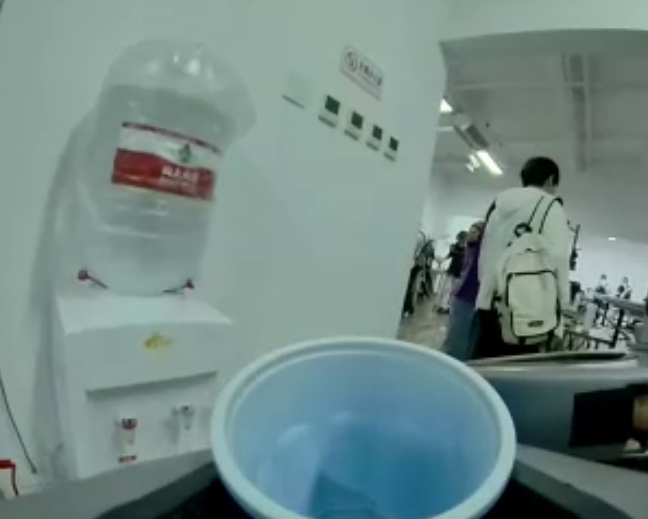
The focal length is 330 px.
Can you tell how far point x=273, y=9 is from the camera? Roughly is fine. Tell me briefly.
83 cm from the camera.

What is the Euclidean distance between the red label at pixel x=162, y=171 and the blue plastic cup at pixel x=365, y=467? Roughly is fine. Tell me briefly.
Straight line: 52 cm.

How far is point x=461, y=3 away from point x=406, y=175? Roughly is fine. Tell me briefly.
That's roughly 105 cm.

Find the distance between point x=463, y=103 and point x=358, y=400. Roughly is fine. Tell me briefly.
Roughly 494 cm.

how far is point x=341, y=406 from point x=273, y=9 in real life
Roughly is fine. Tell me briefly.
They're about 106 cm apart.

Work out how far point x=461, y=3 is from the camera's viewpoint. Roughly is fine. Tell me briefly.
Roughly 145 cm from the viewpoint.

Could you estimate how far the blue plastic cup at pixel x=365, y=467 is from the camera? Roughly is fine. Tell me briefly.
Looks like 11 cm.

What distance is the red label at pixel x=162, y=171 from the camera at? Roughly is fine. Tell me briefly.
I'd say 50 cm.

